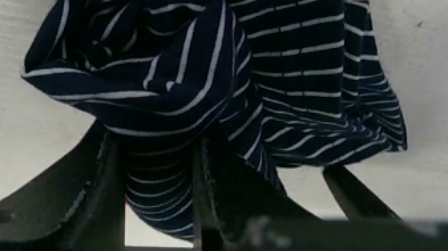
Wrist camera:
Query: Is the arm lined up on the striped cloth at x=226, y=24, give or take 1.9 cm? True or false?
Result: false
